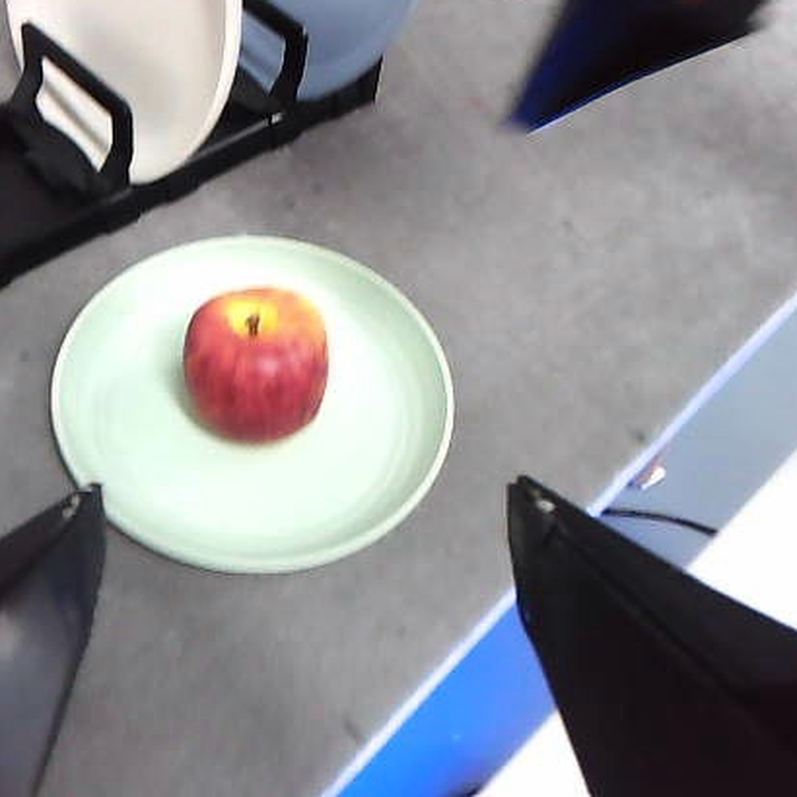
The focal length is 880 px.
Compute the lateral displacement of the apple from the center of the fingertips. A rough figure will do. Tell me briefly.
About 0.02 m to the left, I think.
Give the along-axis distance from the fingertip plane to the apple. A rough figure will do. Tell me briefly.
0.26 m.
